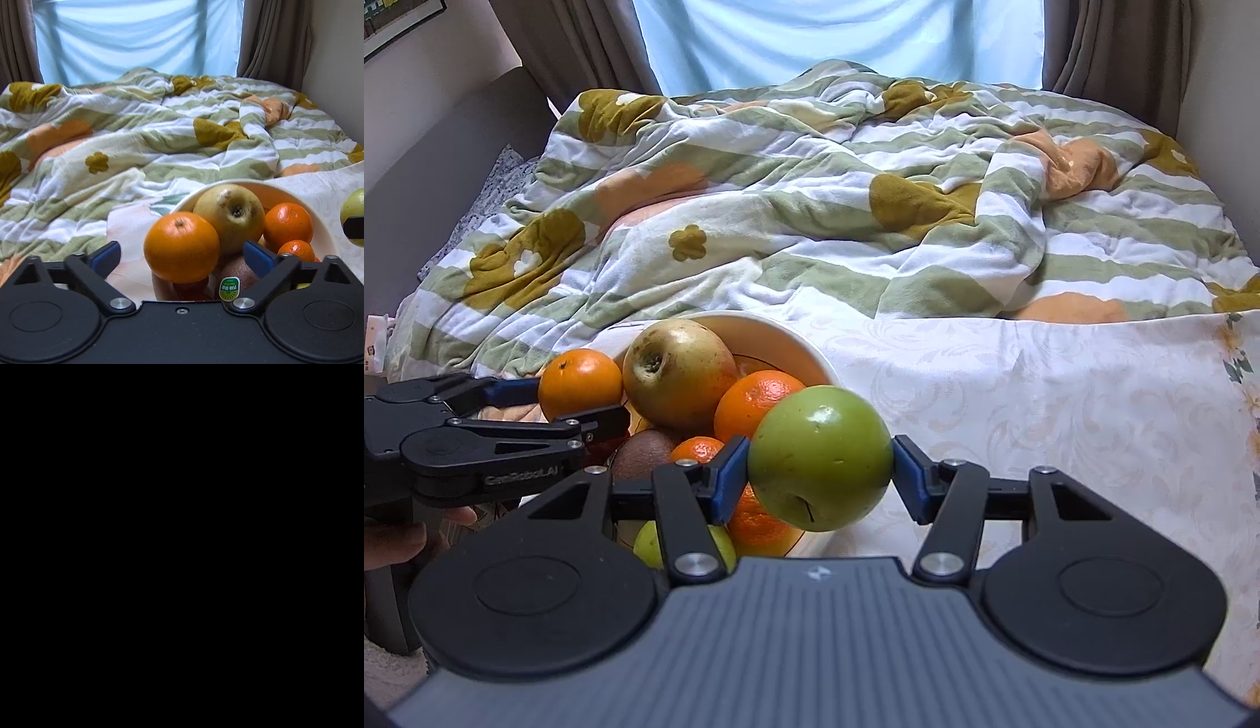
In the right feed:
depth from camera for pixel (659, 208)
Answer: Pixel (659, 208) is at a depth of 27.1 in.
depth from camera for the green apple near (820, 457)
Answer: The green apple near (820, 457) is at a depth of 4.6 in.
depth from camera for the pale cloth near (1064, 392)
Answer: The pale cloth near (1064, 392) is at a depth of 9.1 in.
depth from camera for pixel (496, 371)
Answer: Pixel (496, 371) is at a depth of 23.6 in.
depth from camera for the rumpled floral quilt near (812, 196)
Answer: The rumpled floral quilt near (812, 196) is at a depth of 24.8 in.
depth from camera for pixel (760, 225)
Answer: Pixel (760, 225) is at a depth of 24.7 in.
